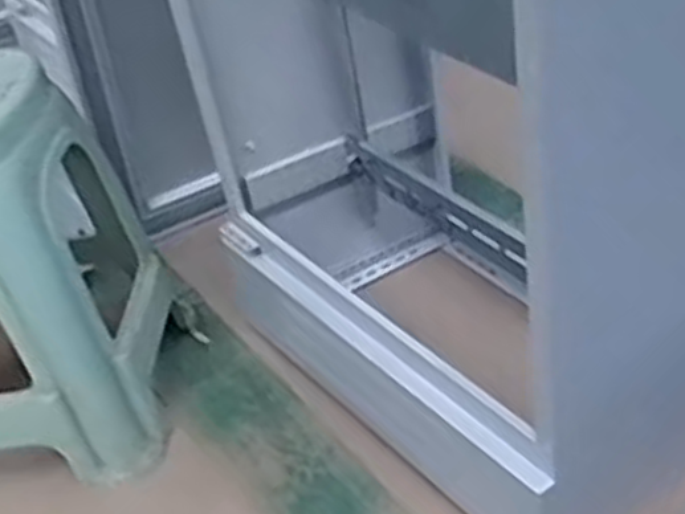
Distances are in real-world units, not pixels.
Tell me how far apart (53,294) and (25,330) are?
0.05 m

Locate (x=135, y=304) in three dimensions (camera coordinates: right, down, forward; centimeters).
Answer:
(-26.7, 6.8, 141.3)

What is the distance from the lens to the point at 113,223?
1449mm

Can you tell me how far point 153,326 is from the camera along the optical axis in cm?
139.9

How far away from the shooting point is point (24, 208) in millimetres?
1180

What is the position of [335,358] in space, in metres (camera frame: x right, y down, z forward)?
(-0.003, 0.133, 1.264)

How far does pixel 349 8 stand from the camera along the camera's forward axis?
1339 mm

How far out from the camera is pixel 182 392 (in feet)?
4.72

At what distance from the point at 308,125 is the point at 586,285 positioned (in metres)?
0.67

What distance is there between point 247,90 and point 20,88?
31.9cm

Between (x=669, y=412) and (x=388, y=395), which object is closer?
(x=669, y=412)

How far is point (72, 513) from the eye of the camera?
1.28m

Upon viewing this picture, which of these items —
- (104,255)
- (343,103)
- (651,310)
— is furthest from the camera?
(104,255)

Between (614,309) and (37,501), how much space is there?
79.2cm

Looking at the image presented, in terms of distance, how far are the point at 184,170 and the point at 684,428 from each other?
0.96 metres

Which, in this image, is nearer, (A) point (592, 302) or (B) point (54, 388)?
(A) point (592, 302)

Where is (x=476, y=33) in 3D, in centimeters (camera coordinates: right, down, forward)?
(16.3, -26.8, 114.2)

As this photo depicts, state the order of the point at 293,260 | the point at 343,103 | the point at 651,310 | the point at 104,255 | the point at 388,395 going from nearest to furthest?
the point at 651,310
the point at 388,395
the point at 293,260
the point at 343,103
the point at 104,255

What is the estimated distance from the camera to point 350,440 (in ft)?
4.27

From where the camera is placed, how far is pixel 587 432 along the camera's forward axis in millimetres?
975

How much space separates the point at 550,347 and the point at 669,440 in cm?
16.7

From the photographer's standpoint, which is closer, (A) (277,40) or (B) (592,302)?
(B) (592,302)

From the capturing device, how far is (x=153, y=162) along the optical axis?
5.302ft
